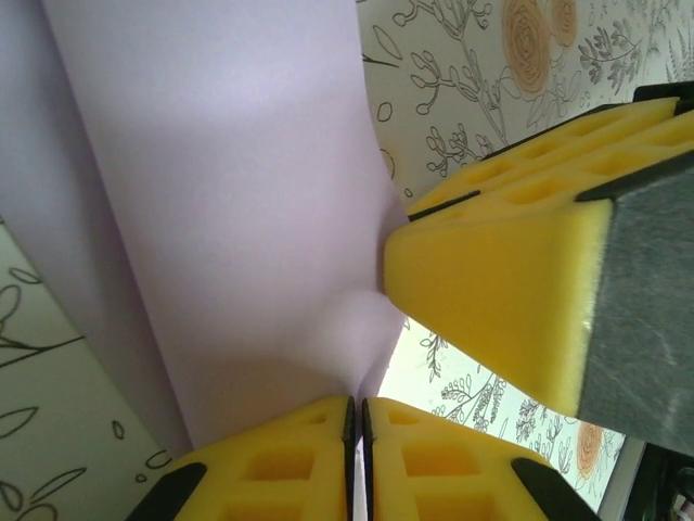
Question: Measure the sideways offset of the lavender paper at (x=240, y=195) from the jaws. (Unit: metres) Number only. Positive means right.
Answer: -0.020

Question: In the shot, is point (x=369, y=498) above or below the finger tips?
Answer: below

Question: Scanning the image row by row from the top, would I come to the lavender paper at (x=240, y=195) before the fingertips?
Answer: yes

